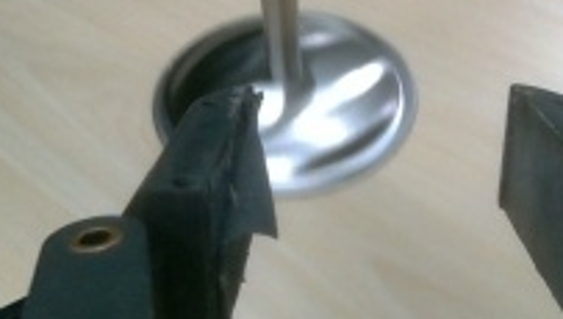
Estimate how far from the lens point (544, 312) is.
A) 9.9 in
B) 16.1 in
A
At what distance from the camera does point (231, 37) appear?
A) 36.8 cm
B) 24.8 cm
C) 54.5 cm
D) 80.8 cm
A
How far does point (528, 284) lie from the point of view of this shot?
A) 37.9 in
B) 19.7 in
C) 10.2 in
C
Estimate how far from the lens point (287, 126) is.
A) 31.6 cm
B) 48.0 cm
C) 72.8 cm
A
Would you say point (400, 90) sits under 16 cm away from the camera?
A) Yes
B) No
B
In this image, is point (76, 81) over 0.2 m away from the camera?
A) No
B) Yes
B
